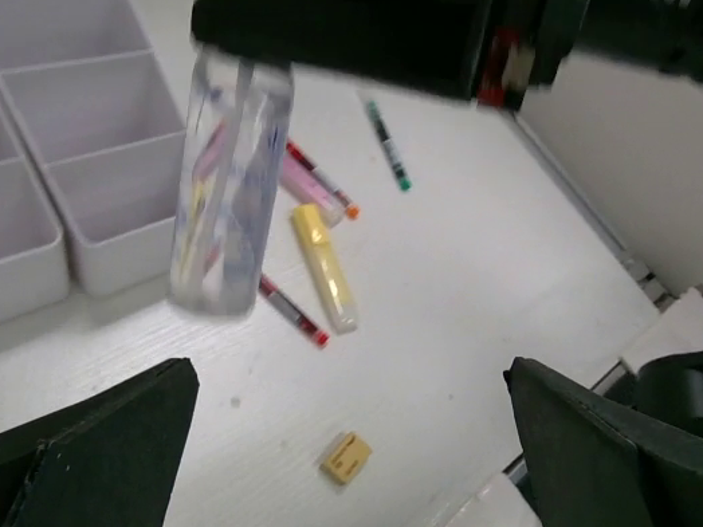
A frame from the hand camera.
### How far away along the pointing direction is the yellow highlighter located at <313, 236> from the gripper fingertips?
252 mm

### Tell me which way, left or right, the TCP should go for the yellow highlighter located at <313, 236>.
left

